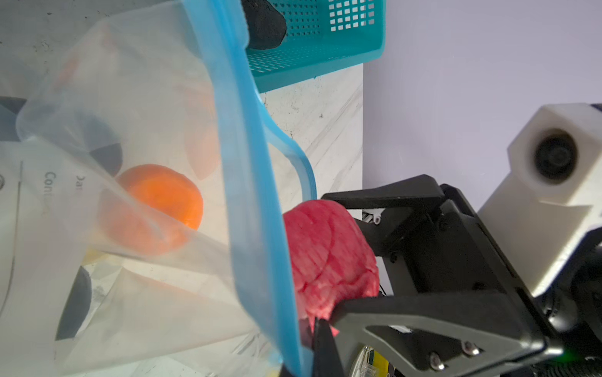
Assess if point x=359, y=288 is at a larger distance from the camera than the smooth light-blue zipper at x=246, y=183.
Yes
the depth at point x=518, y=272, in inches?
5.2 inches
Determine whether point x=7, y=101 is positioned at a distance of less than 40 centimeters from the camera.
Yes
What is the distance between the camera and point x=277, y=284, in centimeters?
7.5 centimeters
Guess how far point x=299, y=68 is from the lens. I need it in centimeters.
30.4 centimeters
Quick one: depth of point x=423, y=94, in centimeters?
62.6 centimeters
